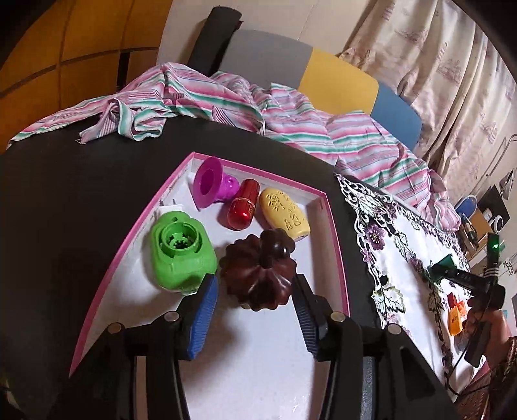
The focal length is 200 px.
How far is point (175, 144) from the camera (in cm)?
28.8
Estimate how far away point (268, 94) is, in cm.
58.8
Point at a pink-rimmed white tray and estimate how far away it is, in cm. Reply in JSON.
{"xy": [332, 232], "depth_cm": 20.7}
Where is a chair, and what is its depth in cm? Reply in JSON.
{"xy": [323, 74], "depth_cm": 65.7}
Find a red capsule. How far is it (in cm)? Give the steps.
Position in the image: (244, 208)
Endpoints: (231, 201), (255, 207)
Size in the image = sqrt((255 - 231)^2 + (207 - 201)^2) = 25 px
Real size: about 2.5 cm
Depth = focal length * real size / size in the image = 200 * 2.5 / 25 = 20.0 cm
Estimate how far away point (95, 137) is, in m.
0.244
